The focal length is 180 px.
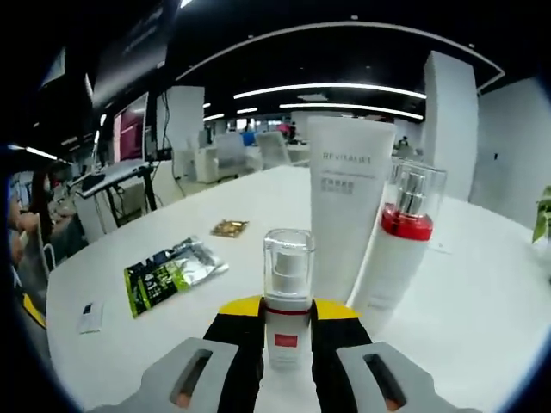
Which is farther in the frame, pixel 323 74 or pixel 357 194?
pixel 323 74

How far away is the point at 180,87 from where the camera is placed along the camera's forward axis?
9.665 feet

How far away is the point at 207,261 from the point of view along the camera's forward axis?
0.815 ft

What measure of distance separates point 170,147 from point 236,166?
91.14 inches

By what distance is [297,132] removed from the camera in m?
4.794

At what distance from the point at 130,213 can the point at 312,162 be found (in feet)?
8.218

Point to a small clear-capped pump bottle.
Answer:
(287, 288)

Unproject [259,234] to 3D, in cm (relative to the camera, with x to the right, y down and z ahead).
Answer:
(-5.1, 3.5, 33.2)

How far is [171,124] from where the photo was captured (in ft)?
10.421

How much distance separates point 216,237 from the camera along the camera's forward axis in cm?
31.6

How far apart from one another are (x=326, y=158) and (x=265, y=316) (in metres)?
0.104

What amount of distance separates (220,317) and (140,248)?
0.315 meters

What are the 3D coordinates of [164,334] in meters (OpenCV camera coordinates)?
(-0.131, 0.127, 0.130)

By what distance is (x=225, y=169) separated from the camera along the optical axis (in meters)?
2.362

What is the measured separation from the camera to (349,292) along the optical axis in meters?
0.144

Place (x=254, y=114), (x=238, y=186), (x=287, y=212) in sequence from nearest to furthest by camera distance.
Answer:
(x=287, y=212), (x=238, y=186), (x=254, y=114)

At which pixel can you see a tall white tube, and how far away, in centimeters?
[349,202], 11.4 centimeters

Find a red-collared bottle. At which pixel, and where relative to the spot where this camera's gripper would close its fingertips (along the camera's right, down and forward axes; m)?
(398, 254), offset (0.062, -0.030, -0.025)

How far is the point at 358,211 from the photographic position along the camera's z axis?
0.376 feet

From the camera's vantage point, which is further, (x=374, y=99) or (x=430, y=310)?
(x=374, y=99)
